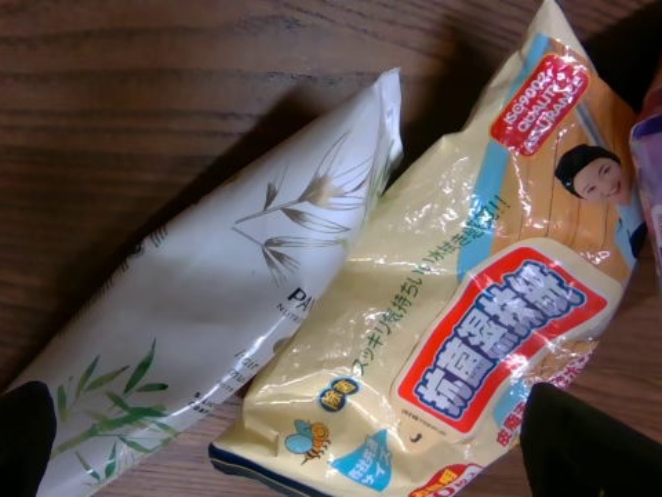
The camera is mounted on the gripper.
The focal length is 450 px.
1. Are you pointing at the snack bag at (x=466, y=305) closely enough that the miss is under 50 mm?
no
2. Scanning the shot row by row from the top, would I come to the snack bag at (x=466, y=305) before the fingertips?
yes
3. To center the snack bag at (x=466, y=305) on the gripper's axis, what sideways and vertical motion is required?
73 mm to the right and 23 mm down
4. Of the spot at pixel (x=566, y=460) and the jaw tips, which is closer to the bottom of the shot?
the spot at pixel (x=566, y=460)
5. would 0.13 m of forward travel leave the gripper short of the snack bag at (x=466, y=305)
no
